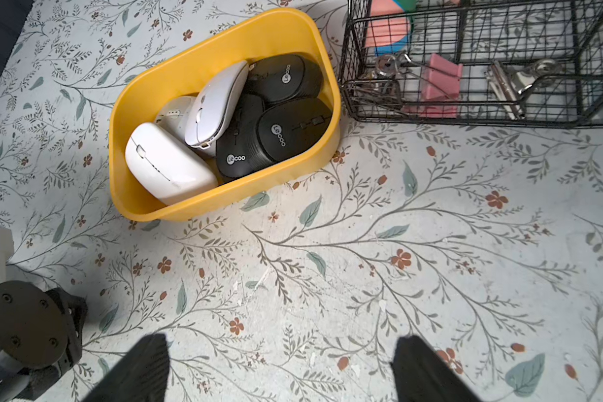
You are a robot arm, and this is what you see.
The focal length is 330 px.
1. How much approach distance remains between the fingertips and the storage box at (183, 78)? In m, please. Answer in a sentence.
The gripper's remaining advance to be level with the storage box at (183, 78) is 0.327 meters.
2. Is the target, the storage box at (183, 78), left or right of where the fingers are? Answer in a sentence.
Horizontally, the storage box at (183, 78) is offset from the gripper to the left.
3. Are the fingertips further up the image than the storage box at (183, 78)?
No.
